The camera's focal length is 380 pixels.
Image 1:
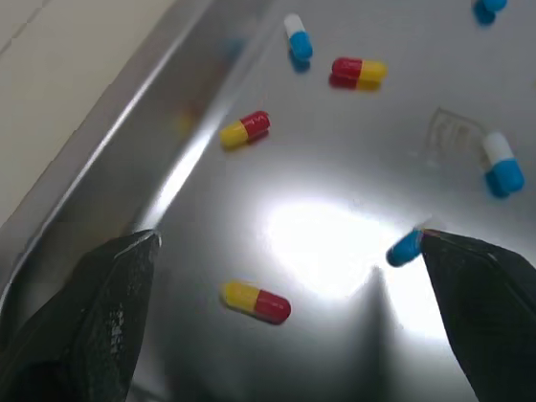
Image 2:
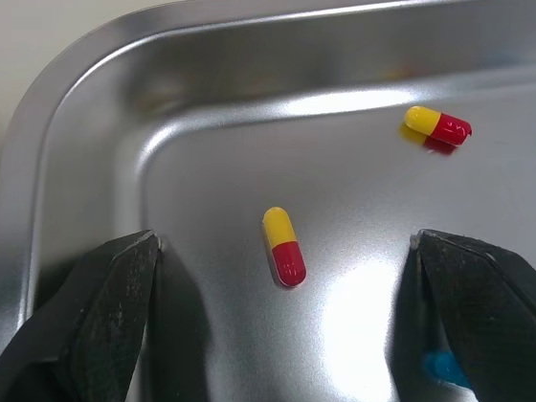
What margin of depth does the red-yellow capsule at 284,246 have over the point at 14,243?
by 2.0 centimetres
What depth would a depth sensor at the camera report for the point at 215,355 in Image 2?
9.1 centimetres from the camera.
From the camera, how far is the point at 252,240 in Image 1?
Roughly 11.9 centimetres.
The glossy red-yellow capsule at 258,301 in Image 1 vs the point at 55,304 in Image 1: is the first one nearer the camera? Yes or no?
no
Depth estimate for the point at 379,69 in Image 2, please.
The depth is 11.8 centimetres.
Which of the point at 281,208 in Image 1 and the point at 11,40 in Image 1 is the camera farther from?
It would be the point at 11,40 in Image 1.
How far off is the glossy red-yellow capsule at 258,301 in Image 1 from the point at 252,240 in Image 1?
Roughly 2.0 centimetres.
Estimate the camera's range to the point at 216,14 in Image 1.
It's roughly 13.3 centimetres from the lens.
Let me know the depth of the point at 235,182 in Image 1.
The depth is 12.7 centimetres.
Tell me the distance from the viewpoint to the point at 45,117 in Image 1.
Around 15.0 centimetres.
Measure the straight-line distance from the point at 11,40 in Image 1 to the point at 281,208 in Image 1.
Estimated: 15.6 centimetres.
